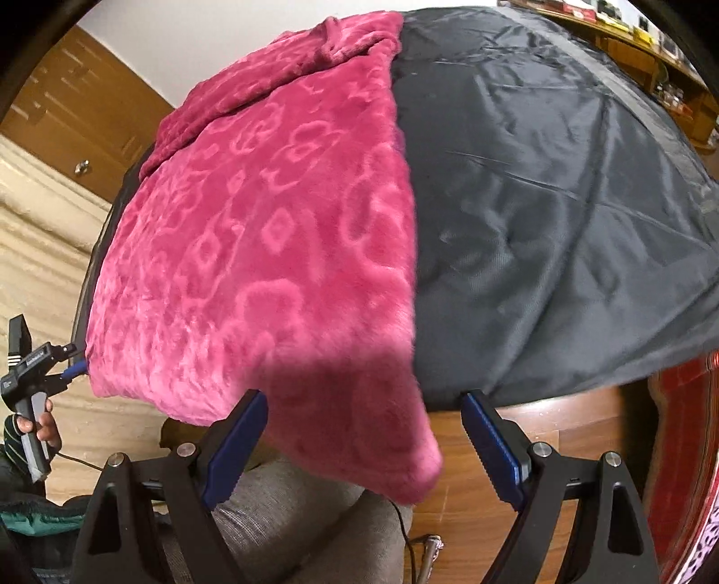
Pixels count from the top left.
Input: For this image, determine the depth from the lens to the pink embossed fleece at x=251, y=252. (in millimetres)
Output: Roughly 165 mm
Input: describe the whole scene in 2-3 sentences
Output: A pink plush fabric with an embossed pattern lies over the left part of a dark grey covered surface, with its near edge hanging over the front. Someone in grey trousers is at the near side, and a hand at the left holds a second gripper device with a blue tip. Around it are a wooden door, a cream curtain, a wooden floor, red patterned fabric and some wooden furniture with items on it.
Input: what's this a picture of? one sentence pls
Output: A wrist or gripper camera view of a pink plush fabric spread over a dark, shiny covered surface in a room, with the gripper's two jaws at the bottom.
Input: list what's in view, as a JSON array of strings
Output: ["pink plush fabric", "dark grey shiny cover", "gripper jaws with blue pads", "hand holding another gripper device", "person's legs in grey trousers", "wooden door", "cream curtain", "wooden floor", "red patterned fabric", "wooden furniture with items on it", "black cable"]
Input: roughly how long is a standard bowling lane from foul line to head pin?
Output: About 18.3 m (60 ft)
